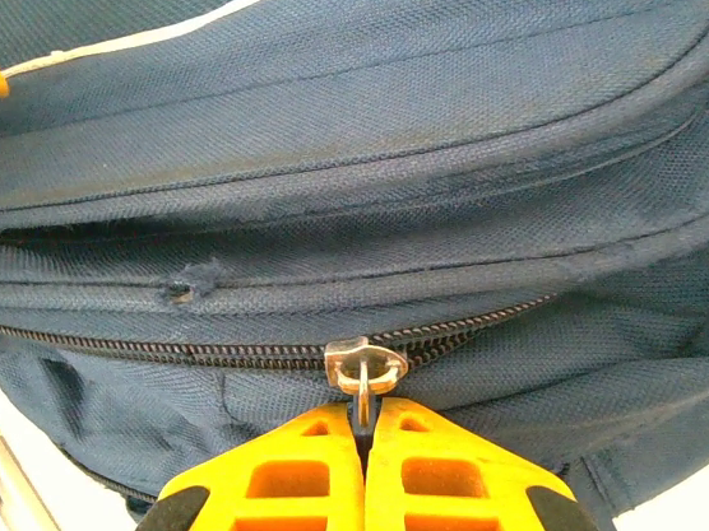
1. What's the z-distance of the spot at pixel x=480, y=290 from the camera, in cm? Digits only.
9
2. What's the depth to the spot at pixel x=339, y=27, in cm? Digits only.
10
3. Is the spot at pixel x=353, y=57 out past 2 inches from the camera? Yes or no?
yes
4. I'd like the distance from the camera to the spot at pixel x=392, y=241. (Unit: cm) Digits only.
9
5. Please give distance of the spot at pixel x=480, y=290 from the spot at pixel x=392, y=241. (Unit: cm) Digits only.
2
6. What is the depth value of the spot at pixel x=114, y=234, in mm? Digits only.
103
